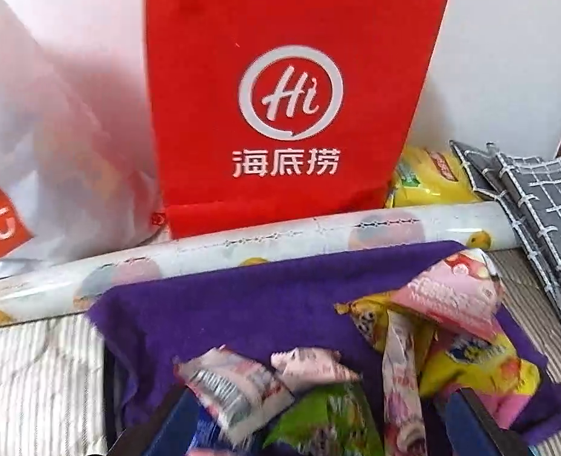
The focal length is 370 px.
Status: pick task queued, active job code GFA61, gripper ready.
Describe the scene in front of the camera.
Several small, colourful packets lie on a purple cloth in the foreground. Behind them are a long pale roll with a printed pattern and a bright red bag with white lettering, with a whitish plastic bag to the left. A dark checked fabric item and a yellow packet are on the right.
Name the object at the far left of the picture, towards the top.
A whitish plastic bag
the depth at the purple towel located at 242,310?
0.302 metres
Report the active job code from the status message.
The active job code is GFA61.
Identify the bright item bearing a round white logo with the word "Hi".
It is a red bag with white Chinese characters under the logo.
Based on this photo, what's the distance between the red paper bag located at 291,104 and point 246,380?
0.213 metres
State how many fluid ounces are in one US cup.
8 fluid ounces
